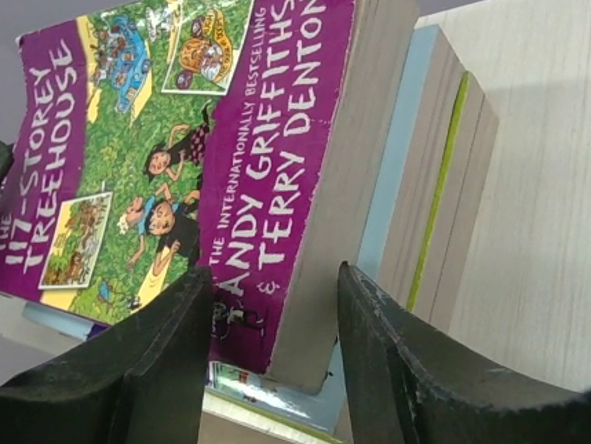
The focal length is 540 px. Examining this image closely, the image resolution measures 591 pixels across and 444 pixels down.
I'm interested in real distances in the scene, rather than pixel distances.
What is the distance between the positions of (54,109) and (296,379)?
0.569 feet

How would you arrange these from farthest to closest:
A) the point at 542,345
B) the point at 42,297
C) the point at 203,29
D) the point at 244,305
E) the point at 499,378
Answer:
the point at 42,297
the point at 203,29
the point at 542,345
the point at 244,305
the point at 499,378

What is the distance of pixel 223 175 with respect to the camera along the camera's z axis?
0.159 metres

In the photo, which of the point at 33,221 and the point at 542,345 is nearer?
the point at 542,345

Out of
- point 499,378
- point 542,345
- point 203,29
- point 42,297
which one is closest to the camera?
point 499,378

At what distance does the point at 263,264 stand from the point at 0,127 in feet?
2.119

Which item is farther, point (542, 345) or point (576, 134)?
point (576, 134)

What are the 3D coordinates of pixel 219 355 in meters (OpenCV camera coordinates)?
(-0.020, 0.035, 0.141)

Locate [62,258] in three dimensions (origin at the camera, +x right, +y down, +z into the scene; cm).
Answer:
(-8.9, 1.4, 20.4)

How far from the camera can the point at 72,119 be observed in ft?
0.744

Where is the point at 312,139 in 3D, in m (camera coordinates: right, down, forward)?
(0.004, -0.021, 0.142)

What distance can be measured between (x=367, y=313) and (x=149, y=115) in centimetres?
12.2

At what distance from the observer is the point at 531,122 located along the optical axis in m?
0.198

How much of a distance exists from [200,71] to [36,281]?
0.108 m

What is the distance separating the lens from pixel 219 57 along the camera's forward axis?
17.4 cm

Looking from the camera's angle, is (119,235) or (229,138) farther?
(119,235)

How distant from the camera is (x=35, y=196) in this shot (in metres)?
0.230

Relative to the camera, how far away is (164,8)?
19.9cm

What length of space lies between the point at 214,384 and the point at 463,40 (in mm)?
176

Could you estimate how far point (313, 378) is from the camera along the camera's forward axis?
0.143 meters

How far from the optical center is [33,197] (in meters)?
0.231

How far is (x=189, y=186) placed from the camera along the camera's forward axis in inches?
6.61

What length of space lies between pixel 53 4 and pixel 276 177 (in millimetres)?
531
